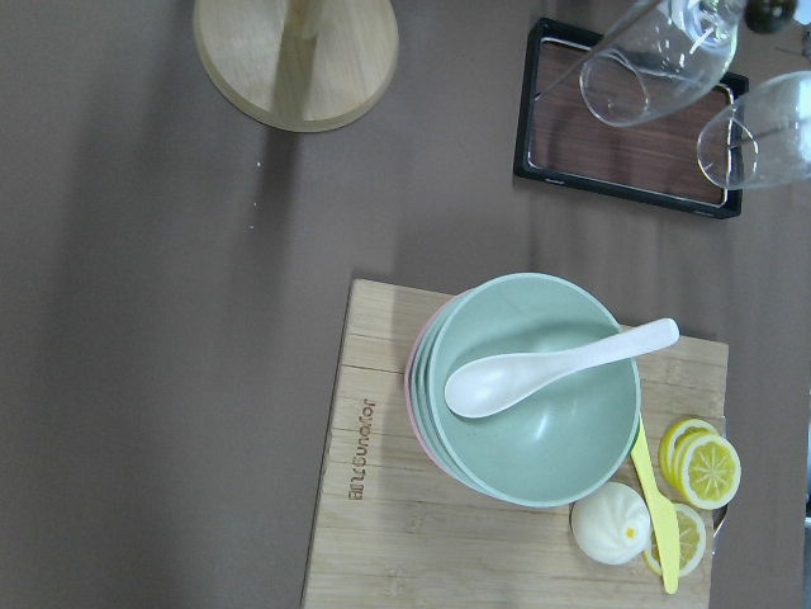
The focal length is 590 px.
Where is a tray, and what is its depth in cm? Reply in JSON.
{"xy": [646, 164], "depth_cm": 50.5}
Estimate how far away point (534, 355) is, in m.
0.369
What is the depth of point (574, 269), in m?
0.485
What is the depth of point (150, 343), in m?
0.393
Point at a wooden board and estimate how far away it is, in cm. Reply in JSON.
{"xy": [407, 538], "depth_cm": 41.8}
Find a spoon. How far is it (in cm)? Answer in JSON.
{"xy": [491, 383], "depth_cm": 37.3}
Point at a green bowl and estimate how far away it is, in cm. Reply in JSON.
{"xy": [548, 451], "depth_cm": 37.4}
